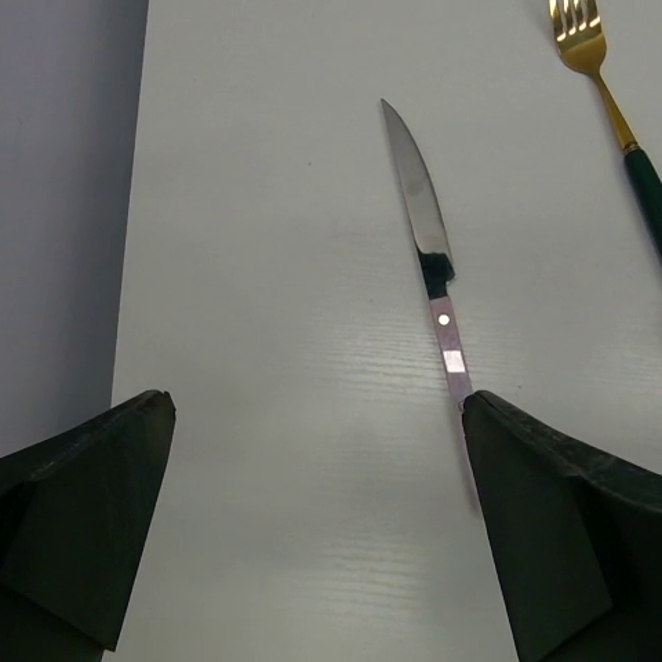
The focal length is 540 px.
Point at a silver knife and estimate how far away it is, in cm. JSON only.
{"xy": [417, 186], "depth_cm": 29.9}
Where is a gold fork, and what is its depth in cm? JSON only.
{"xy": [582, 47], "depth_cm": 28.4}
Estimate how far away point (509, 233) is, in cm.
28.7
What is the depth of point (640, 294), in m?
0.269
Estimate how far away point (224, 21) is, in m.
0.339
